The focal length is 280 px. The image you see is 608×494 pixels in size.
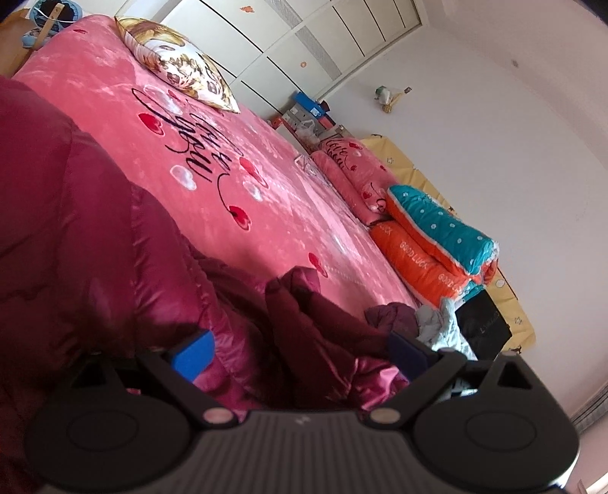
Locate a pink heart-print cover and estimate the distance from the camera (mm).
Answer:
(227, 151), 527 mm

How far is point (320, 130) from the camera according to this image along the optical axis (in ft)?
7.213

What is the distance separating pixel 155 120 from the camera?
1.173ft

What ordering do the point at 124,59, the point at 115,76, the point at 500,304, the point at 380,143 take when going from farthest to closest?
the point at 380,143 → the point at 500,304 → the point at 124,59 → the point at 115,76

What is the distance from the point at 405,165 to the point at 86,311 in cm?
213.7

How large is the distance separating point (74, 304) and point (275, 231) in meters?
0.397

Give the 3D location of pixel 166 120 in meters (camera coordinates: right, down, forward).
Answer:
(-0.226, -0.241, 0.386)

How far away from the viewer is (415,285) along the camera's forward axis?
1.278 meters

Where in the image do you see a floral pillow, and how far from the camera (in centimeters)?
(178,64), 44.9 centimeters

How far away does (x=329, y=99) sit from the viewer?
241.5cm

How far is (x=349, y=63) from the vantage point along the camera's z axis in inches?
86.52

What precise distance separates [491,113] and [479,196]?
30.33 inches

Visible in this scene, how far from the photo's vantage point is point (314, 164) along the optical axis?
165.8cm

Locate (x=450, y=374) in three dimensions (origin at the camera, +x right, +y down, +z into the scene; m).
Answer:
(0.047, 0.034, 0.076)

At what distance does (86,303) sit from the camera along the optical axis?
0.082 metres

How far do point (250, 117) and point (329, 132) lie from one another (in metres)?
1.363

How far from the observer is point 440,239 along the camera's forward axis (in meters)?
1.189

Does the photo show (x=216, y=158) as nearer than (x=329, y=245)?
Yes

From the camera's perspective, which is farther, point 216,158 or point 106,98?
point 216,158
